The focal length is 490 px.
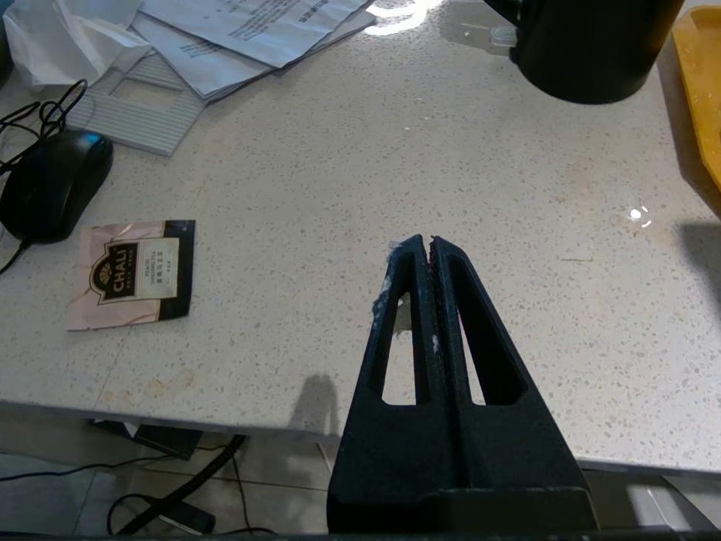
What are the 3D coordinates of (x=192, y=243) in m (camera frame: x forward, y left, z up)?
(0.402, 0.136, 0.022)

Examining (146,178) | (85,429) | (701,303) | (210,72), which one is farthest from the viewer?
(85,429)

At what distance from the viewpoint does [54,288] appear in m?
0.395

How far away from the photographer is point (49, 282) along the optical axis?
15.65 inches

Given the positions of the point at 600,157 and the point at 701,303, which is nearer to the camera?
the point at 701,303

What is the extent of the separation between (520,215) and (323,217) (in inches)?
6.57

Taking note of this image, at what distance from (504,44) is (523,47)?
0.026 m

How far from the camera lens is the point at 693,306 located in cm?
35.7

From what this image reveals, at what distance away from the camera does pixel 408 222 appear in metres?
0.407

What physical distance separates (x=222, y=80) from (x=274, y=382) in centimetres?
30.5

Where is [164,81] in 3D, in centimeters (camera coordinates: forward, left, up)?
(49.0, 19.5, 18.9)

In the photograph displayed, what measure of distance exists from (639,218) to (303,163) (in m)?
0.296

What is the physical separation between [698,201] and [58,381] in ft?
1.745

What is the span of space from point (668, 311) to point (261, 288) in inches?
12.35

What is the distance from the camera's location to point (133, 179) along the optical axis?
43.8 centimetres

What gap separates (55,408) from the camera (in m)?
0.350

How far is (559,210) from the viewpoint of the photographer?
40.6 cm

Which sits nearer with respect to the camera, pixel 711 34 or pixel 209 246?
pixel 209 246

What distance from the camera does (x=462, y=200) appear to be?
0.416 meters

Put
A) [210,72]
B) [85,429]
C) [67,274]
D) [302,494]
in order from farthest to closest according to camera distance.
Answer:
[302,494]
[85,429]
[210,72]
[67,274]

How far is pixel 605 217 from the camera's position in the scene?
40.0 centimetres

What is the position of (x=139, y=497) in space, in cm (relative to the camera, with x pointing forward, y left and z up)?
(113.6, 51.4, -52.7)

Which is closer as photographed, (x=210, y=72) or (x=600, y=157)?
(x=600, y=157)
